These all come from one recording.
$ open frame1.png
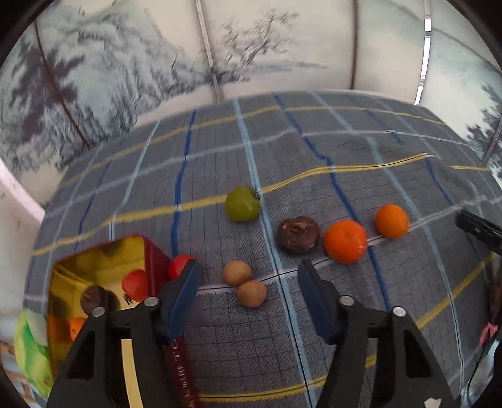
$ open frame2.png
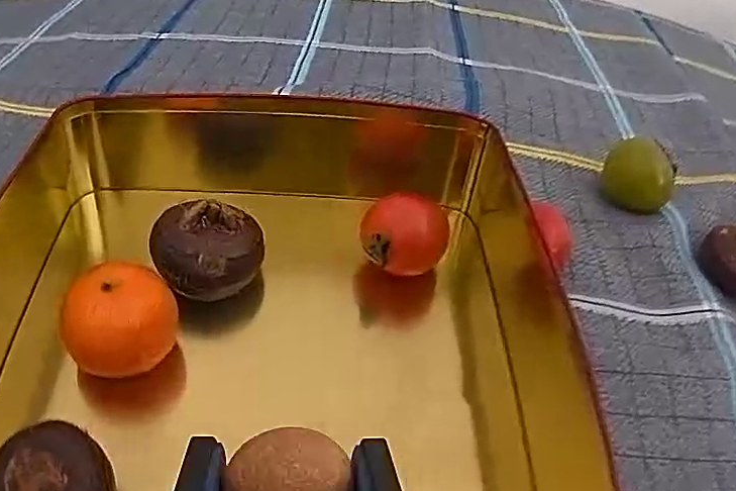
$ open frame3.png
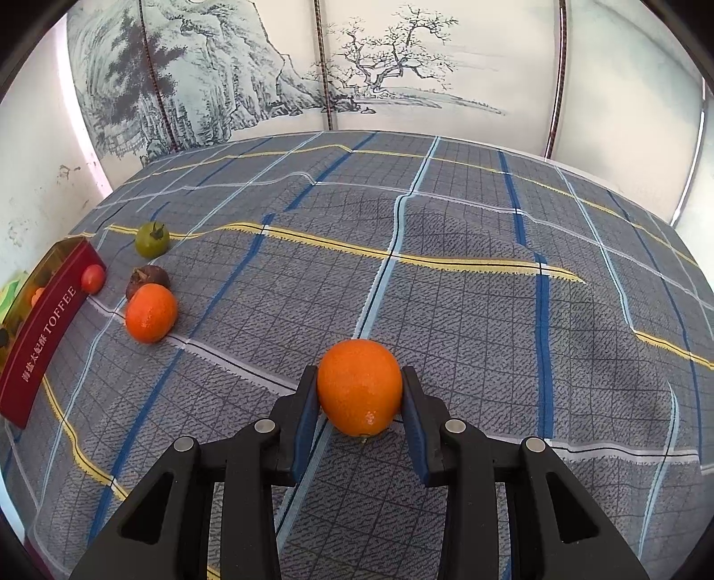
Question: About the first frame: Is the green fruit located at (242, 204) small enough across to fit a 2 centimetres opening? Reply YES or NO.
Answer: NO

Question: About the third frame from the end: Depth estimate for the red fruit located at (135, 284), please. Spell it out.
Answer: fifteen centimetres

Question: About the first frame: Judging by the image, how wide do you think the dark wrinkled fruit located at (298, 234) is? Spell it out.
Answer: four centimetres

